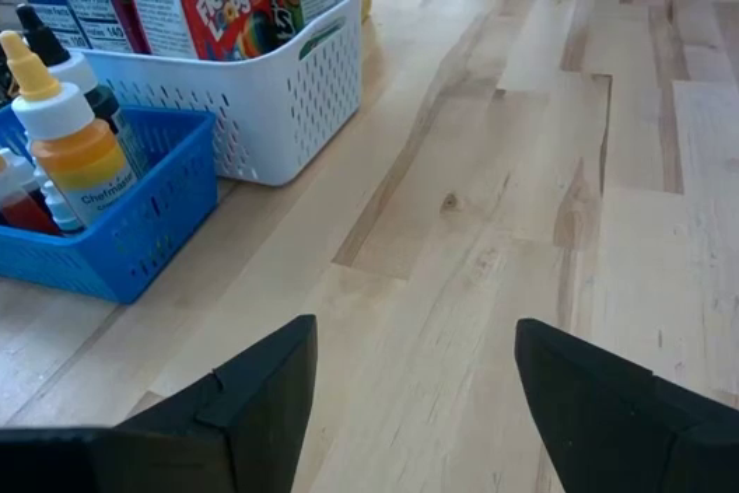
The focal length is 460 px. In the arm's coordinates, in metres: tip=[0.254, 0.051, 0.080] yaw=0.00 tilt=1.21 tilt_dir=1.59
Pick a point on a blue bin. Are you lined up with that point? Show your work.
Blue bin: at (135, 245)
Where the gripper would land if lowered vertically: (415, 480)
Error right in the image ≈ -0.131 m
Error up in the image ≈ 0.100 m
Image right, in the arm's axes = (cos(yaw), sin(yaw)) = (cos(0.00), sin(0.00)) = (1.000, 0.000)
Image up, in the arm's axes = (-sin(yaw), cos(yaw)) = (0.000, 1.000)
Move = error right * image right + error up * image up = -0.131 * (1.000, 0.000) + 0.100 * (0.000, 1.000) = (-0.131, 0.100) m
Target = tip + move = (0.254, 0.051) + (-0.131, 0.100) = (0.123, 0.151) m
Distance to move = sqrt((-0.131)^2 + 0.100^2) = 0.165 m
Lined up (within 0.02 m)? 0.165 >= 0.02, so no
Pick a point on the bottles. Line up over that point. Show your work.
Bottles: at (65, 133)
Where the gripper would land if lowered vertically: (415, 480)
Error right in the image ≈ -0.147 m
Error up in the image ≈ 0.114 m
Image right, in the arm's axes = (cos(yaw), sin(yaw)) = (cos(0.00), sin(0.00)) = (1.000, 0.000)
Image up, in the arm's axes = (-sin(yaw), cos(yaw)) = (0.000, 1.000)
Move = error right * image right + error up * image up = -0.147 * (1.000, 0.000) + 0.114 * (0.000, 1.000) = (-0.147, 0.114) m
Target = tip + move = (0.254, 0.051) + (-0.147, 0.114) = (0.107, 0.165) m
Distance to move = sqrt((-0.147)^2 + 0.114^2) = 0.186 m
Lined up before moving (within 0.02 m)? 0.186 >= 0.02, so no
